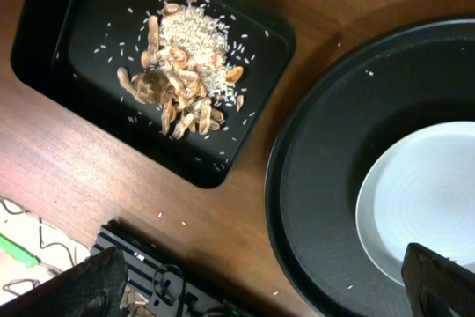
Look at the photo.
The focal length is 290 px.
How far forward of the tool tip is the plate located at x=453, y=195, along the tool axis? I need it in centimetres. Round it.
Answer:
It's 18 centimetres.
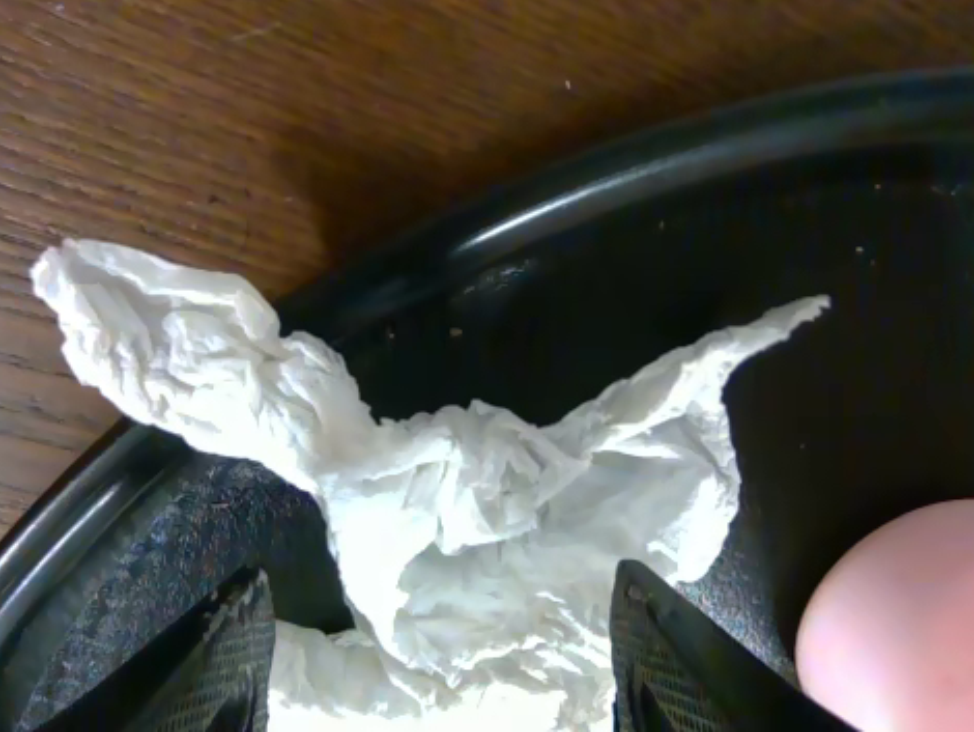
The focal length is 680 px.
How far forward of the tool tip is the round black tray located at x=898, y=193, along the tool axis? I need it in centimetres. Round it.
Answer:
It's 4 centimetres.
